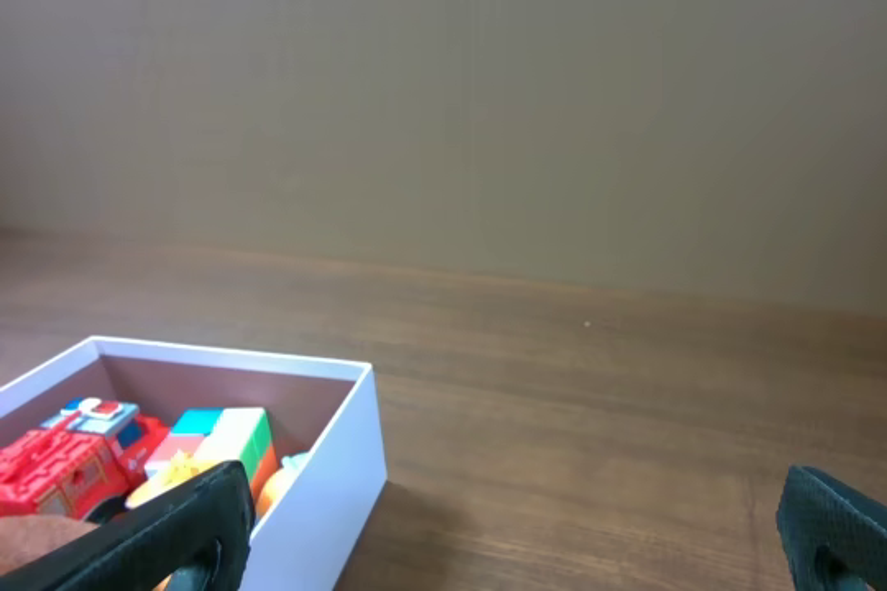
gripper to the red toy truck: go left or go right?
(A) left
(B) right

(A) left

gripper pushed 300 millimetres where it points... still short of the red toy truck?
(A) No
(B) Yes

(A) No

